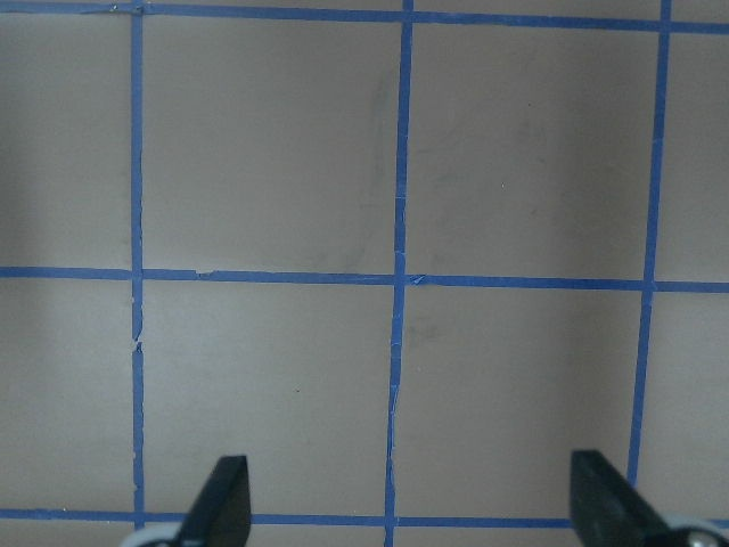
Depth estimate for the spot at pixel 574,407, please. A rough figure will do. Write numbers in words. fifty-one centimetres
What's the depth of the spot at pixel 543,424 in this frame? A rough figure will do. Write numbers in words. fifty-one centimetres
Q: distance between the spot at pixel 699,290 and the spot at pixel 350,244? A rough figure will do. Write numbers in words. thirty-four centimetres
Kindly provide the distance between the spot at pixel 574,407 and the spot at pixel 150,30. A rough figure will do. Write numbers in words. fifty-three centimetres
What depth does the camera see the spot at pixel 150,30 at? A rough figure will do. Write numbers in words. forty-seven centimetres
How much distance separates the camera from the spot at pixel 19,207? A rough figure will do. Write numbers in words. forty-eight centimetres
How far into the scene is the spot at pixel 699,290, counting from the camera? A rough figure will do. Write numbers in words. fifty centimetres
Distance of the spot at pixel 350,244 from camera < 20 centimetres? Return a boolean. false
